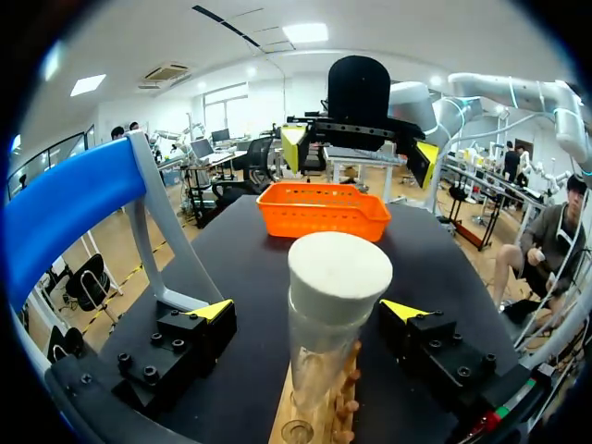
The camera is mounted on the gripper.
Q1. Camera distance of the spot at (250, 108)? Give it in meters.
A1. Roughly 4.519 meters.

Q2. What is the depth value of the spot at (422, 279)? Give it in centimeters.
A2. Roughly 31.8 centimeters.

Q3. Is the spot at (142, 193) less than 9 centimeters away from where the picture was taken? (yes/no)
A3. No.

